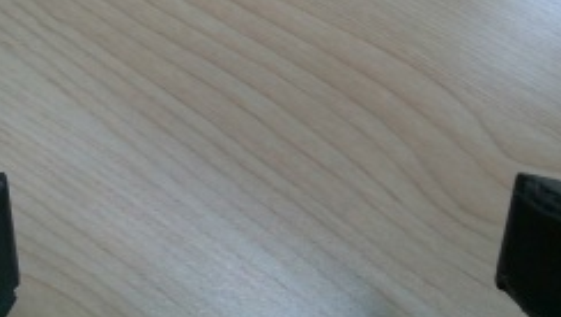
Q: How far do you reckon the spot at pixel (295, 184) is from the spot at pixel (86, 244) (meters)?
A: 0.058 m
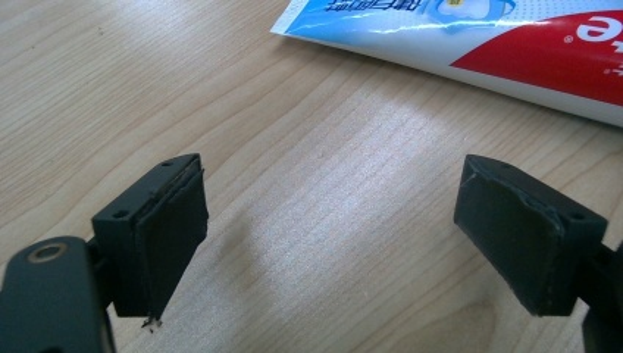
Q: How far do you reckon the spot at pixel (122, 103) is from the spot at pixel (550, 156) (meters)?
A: 0.180 m
